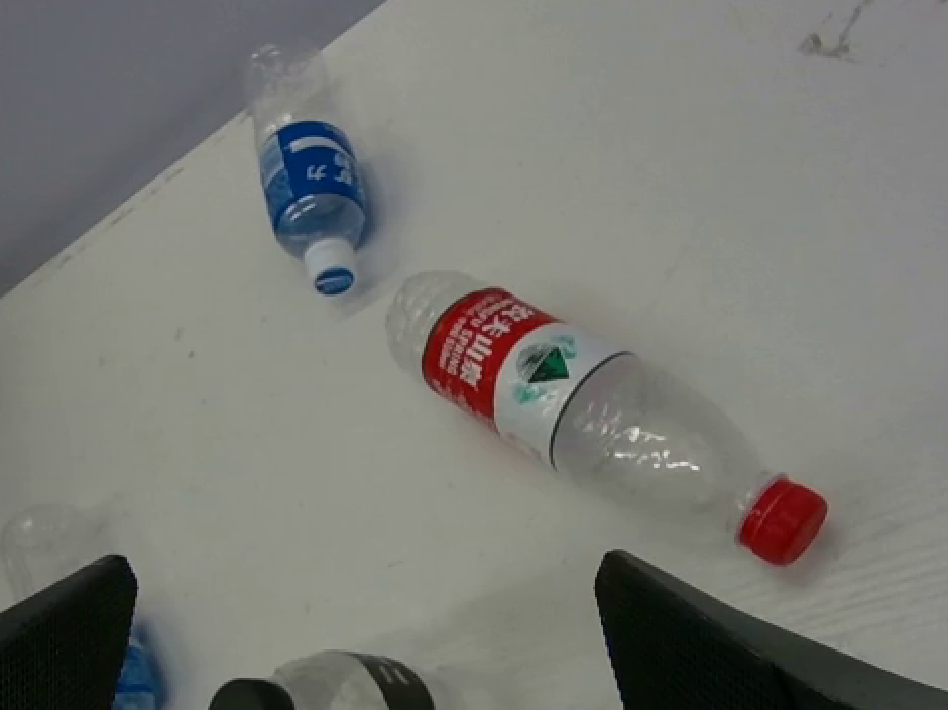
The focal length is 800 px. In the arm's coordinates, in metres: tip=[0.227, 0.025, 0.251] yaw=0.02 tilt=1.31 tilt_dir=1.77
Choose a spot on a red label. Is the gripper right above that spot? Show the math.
Red label: pixel (475, 333)
Where the gripper would land: (695, 674)
Offset right in the image: about -0.063 m
Offset up in the image: about 0.156 m
Image right, in the arm's axes = (cos(yaw), sin(yaw)) = (cos(0.02), sin(0.02)) = (1.000, 0.020)
Image up, in the arm's axes = (-sin(yaw), cos(yaw)) = (-0.020, 1.000)
Move = offset right * image right + offset up * image up = -0.063 * (1.000, 0.020) + 0.156 * (-0.020, 1.000) = (-0.066, 0.155) m
New position = tip + move = (0.227, 0.025) + (-0.066, 0.155) = (0.161, 0.180) m
Length of the move = sqrt((-0.066)^2 + 0.155^2) = 0.168 m
Lined up (within 0.02 m)? 0.168 >= 0.02, so no
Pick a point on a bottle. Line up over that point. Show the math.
Bottle: pixel (579, 402)
Where the gripper would land: (695, 674)
Offset right in the image: about -0.017 m
Offset up in the image: about 0.109 m
Image right, in the arm's axes = (cos(yaw), sin(yaw)) = (cos(0.02), sin(0.02)) = (1.000, 0.020)
Image up, in the arm's axes = (-sin(yaw), cos(yaw)) = (-0.020, 1.000)
Move = offset right * image right + offset up * image up = -0.017 * (1.000, 0.020) + 0.109 * (-0.020, 1.000) = (-0.019, 0.109) m
New position = tip + move = (0.227, 0.025) + (-0.019, 0.109) = (0.208, 0.134) m
Length of the move = sqrt((-0.019)^2 + 0.109^2) = 0.111 m
Lined up already (within 0.02 m)? 0.111 >= 0.02, so no
